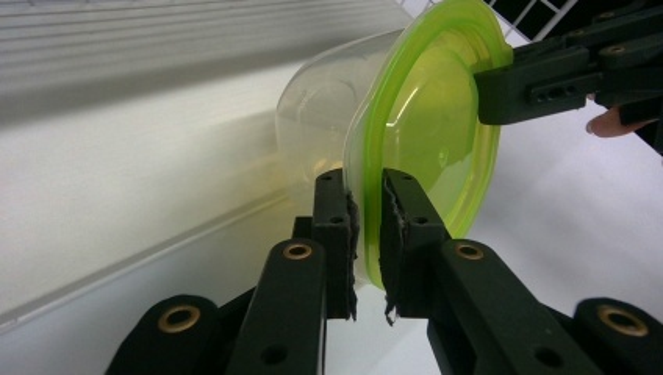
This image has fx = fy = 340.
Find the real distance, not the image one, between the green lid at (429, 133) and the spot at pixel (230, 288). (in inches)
Looks like 4.3in.
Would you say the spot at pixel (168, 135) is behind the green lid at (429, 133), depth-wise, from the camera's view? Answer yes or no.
yes
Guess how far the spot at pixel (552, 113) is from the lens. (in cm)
About 13.3cm.
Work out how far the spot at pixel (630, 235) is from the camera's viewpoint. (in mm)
I'd estimate 278mm.
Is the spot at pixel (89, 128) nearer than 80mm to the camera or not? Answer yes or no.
no
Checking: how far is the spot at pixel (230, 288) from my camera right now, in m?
It's roughly 0.153m from the lens.
